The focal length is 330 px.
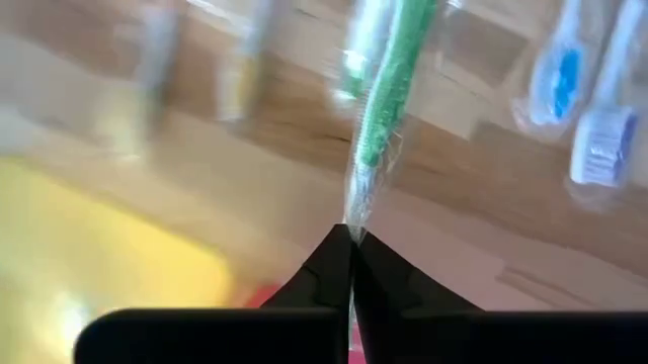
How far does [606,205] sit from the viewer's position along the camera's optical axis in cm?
13.9

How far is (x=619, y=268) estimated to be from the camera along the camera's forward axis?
0.482 ft

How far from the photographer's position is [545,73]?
0.126 meters

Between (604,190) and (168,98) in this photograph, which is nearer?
(604,190)

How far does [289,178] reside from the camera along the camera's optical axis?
0.545 feet

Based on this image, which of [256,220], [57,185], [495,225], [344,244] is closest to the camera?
[344,244]

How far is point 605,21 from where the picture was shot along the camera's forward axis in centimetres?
11.7

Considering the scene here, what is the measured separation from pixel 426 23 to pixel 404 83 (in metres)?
0.024

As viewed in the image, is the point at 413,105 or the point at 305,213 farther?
the point at 305,213

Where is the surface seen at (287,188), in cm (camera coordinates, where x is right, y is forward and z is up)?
(-2.0, 16.8, -0.2)

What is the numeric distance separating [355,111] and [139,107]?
0.113 m

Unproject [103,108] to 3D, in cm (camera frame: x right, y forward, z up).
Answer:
(-12.0, 17.5, 4.1)

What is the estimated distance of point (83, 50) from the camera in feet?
0.541

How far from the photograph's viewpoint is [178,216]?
18.9 cm

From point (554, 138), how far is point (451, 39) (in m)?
0.059

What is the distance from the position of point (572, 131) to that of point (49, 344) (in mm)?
376

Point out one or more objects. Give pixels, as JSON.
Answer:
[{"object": "clear wrapper", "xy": [353, 214]}]

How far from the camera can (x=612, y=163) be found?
0.132 metres
